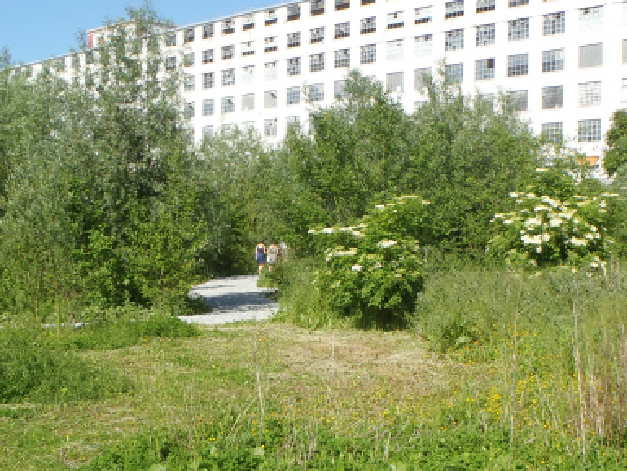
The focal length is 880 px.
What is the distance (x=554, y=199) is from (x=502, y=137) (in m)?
4.63

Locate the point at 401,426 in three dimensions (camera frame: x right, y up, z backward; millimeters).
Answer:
(679, -1472, -6715)

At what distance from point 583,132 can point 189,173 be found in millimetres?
38386

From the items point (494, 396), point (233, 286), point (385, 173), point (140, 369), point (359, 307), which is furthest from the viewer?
point (233, 286)

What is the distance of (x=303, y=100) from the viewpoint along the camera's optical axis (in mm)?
68989

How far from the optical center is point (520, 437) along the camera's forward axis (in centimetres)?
615

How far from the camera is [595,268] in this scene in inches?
576

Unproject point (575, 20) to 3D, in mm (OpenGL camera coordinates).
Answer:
(16180, 13236, -54370)

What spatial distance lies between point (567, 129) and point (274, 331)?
42.4 m

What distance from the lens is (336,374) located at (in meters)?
10.1

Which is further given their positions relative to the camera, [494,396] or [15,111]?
[15,111]

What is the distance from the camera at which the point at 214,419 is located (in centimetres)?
690

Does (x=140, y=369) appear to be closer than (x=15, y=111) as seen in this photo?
Yes

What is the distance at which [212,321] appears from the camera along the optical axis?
18.3 m

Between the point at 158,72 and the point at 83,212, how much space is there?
4831mm

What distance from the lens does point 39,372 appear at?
9606 millimetres

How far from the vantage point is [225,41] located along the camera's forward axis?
250 ft

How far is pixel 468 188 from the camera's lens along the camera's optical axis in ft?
63.4

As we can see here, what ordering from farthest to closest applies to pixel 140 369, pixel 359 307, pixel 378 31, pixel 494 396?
pixel 378 31 → pixel 359 307 → pixel 140 369 → pixel 494 396

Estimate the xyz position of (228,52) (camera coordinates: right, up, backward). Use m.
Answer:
(-7.04, 15.26, -75.76)

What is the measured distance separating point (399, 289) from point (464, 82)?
4668 cm

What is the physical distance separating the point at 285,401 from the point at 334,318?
779cm

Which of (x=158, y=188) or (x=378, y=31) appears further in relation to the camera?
(x=378, y=31)
